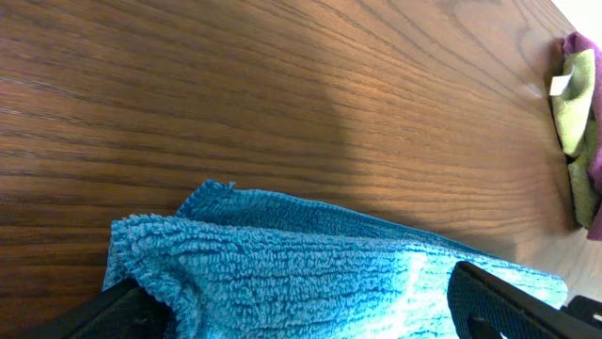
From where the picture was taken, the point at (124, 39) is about 98 millimetres away.
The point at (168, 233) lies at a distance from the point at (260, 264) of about 29 millimetres.
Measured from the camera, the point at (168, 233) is 83 millimetres away.
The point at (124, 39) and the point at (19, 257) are 70 millimetres apart.
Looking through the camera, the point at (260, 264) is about 96 millimetres away.
